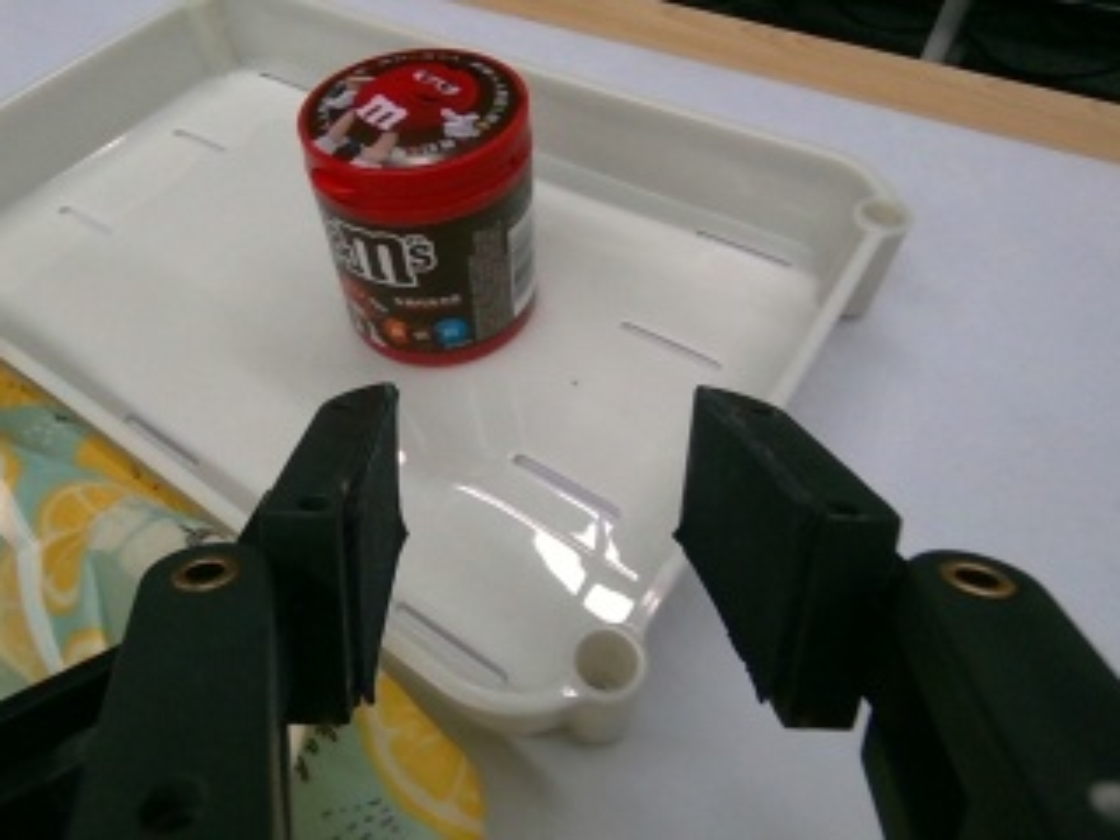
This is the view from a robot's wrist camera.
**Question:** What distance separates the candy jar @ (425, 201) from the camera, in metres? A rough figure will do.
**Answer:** Estimated at 0.20 metres.

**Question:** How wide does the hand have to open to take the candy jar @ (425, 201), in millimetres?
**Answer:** roughly 60 millimetres

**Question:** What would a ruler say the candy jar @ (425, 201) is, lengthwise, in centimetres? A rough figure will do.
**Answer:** Around 9 centimetres, longest side.

